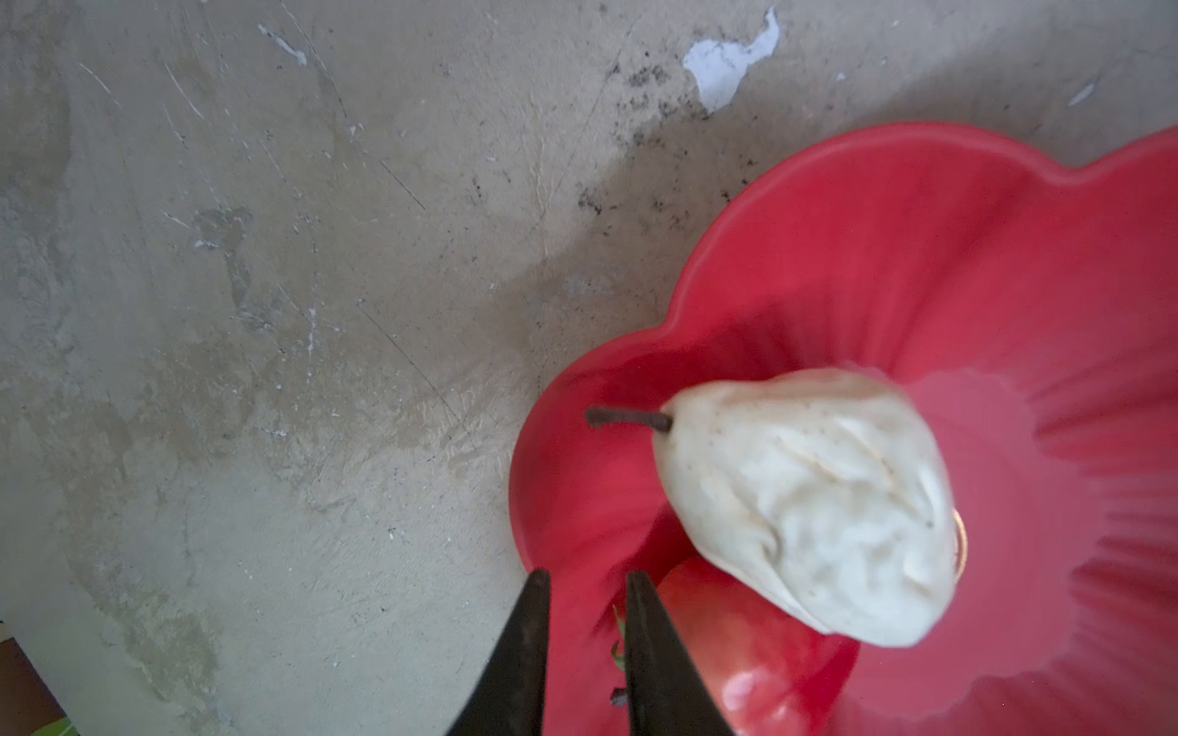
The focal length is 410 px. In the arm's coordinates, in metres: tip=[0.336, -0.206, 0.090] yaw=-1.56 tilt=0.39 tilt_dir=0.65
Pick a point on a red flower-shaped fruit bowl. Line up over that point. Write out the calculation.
Red flower-shaped fruit bowl: pixel (924, 255)
Spot straight below the gripper: (615, 503)
Offset right in the image ~ 0.082 m
Offset up in the image ~ 0.073 m
Image right, in the arm's axes = (cos(yaw), sin(yaw)) = (cos(-1.56), sin(-1.56)) = (0.011, -1.000)
Image up, in the arm's axes = (-sin(yaw), cos(yaw)) = (1.000, 0.011)
Move = offset right * image right + offset up * image up = 0.082 * (0.011, -1.000) + 0.073 * (1.000, 0.011) = (0.074, -0.081) m
New position = tip + move = (0.336, -0.206) + (0.074, -0.081) = (0.410, -0.287) m
Distance to move = sqrt(0.074**2 + (-0.081)**2) = 0.110 m
Lined up to begin with (within 0.02 m)? 0.110 >= 0.02, so no
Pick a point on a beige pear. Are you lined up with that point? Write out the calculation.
Beige pear: pixel (810, 503)
Spot straight below the gripper: (615, 503)
Offset right in the image ~ 0.049 m
Offset up in the image ~ 0.021 m
Image right, in the arm's axes = (cos(yaw), sin(yaw)) = (cos(-1.56), sin(-1.56)) = (0.011, -1.000)
Image up, in the arm's axes = (-sin(yaw), cos(yaw)) = (1.000, 0.011)
Move = offset right * image right + offset up * image up = 0.049 * (0.011, -1.000) + 0.021 * (1.000, 0.011) = (0.022, -0.049) m
New position = tip + move = (0.336, -0.206) + (0.022, -0.049) = (0.358, -0.255) m
Distance to move = sqrt(0.022**2 + (-0.049)**2) = 0.054 m
Lined up (within 0.02 m)? 0.054 >= 0.02, so no
